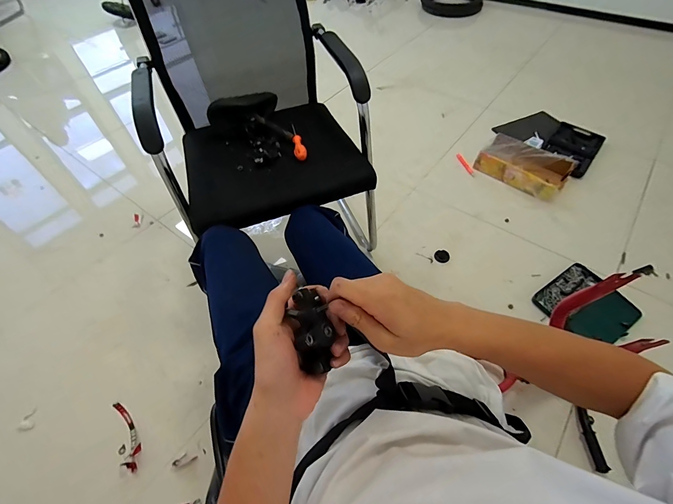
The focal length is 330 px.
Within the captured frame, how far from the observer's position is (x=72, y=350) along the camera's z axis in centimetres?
108.2

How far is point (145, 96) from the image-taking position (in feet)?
2.41

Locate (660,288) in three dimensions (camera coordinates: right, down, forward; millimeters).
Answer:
(1093, 123, 1104)

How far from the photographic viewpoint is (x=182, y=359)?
1050 millimetres

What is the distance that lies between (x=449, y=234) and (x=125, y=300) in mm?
1232

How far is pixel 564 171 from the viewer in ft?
4.53

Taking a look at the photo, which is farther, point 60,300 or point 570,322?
point 60,300

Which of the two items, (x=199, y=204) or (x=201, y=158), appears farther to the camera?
(x=201, y=158)

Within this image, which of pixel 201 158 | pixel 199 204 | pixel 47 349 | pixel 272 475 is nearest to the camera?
pixel 272 475

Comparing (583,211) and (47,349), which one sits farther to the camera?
(583,211)

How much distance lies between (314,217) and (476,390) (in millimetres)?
446

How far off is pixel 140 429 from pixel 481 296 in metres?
1.12

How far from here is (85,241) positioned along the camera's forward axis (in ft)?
4.42

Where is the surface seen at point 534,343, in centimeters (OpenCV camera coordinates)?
(18.9, 8.8, 31.3)

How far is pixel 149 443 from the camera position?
0.92 metres

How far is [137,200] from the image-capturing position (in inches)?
58.38

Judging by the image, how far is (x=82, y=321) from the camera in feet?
3.72

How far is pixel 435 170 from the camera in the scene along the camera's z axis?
1.55 meters

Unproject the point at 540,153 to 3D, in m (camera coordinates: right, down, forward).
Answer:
(0.894, -0.430, 1.436)

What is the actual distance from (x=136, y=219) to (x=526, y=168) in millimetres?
1687

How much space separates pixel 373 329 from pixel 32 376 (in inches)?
49.76

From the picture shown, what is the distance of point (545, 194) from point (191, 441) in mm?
1535

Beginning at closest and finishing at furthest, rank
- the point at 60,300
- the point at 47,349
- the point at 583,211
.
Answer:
the point at 47,349 → the point at 60,300 → the point at 583,211
